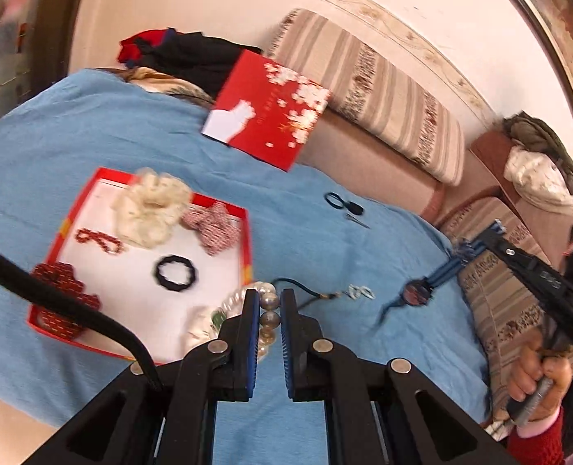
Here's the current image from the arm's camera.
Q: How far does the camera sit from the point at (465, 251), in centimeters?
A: 21
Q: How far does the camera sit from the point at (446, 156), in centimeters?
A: 69
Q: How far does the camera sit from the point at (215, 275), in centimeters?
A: 33
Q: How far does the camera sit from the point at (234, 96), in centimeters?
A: 51
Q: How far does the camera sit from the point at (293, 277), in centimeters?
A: 41
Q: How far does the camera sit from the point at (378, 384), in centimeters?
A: 6
